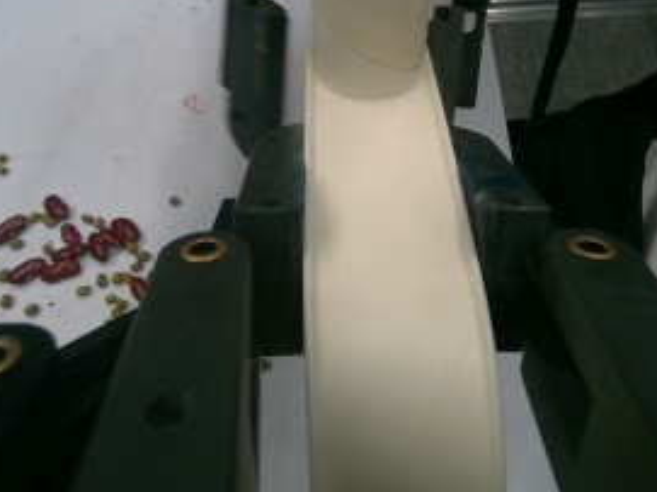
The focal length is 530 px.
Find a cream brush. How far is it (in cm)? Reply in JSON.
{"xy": [398, 277], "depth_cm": 7.9}
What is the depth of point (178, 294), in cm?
6.8
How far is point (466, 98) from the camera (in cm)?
14.5
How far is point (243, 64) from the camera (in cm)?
14.3
